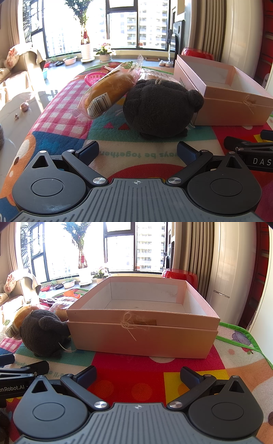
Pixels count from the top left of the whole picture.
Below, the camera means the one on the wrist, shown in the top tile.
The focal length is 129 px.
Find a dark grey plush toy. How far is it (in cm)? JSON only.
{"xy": [160, 107], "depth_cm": 13.2}
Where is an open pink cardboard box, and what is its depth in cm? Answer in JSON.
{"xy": [227, 95], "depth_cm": 14.6}
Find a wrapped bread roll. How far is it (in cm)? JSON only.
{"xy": [111, 90], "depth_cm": 14.1}
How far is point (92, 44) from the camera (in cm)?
237.1
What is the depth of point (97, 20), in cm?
225.4
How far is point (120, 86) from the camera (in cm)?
14.2
